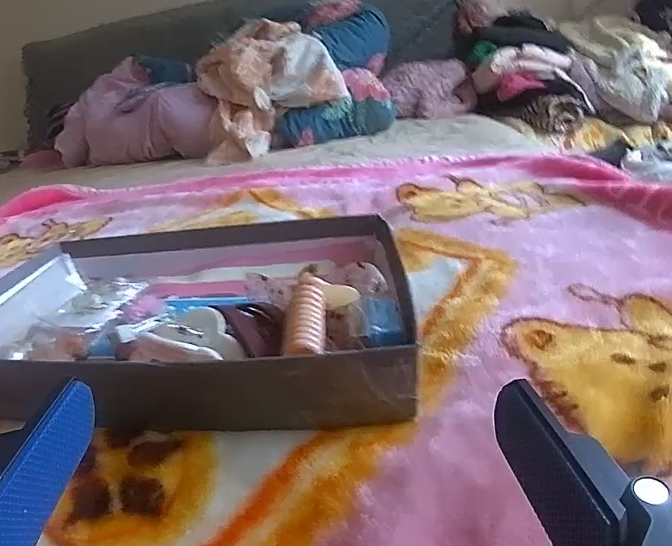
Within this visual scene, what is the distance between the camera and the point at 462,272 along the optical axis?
1.197 ft

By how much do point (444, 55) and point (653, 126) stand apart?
0.923m

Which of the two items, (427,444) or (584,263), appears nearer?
(427,444)

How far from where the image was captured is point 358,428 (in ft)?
0.705

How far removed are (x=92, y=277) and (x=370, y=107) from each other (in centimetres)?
100.4

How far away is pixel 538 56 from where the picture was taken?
1489mm

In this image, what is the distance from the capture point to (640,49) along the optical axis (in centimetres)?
136.0

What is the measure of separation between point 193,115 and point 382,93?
20.25 inches

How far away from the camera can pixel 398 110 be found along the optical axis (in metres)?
1.643

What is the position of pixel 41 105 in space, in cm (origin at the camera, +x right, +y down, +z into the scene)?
(-142.4, -80.6, 202.0)

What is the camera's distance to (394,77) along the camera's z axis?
1.690 meters

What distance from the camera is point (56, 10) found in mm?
2046

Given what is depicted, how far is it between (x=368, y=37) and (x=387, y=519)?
4.756 ft

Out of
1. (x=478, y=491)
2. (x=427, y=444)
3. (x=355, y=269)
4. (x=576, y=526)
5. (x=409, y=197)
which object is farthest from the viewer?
(x=409, y=197)

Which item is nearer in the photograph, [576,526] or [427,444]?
[576,526]

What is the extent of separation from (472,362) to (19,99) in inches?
111.81

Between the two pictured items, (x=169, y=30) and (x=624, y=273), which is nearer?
(x=624, y=273)

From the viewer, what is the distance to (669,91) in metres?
1.326

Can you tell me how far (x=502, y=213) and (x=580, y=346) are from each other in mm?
267

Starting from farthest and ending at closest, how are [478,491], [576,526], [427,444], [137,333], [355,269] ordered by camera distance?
1. [355,269]
2. [137,333]
3. [427,444]
4. [478,491]
5. [576,526]

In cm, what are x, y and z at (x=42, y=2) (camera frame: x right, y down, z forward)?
(-154.3, -143.7, 202.4)

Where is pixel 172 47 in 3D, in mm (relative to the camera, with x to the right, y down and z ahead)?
(-712, -994, 1954)

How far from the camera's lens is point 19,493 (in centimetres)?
7.1
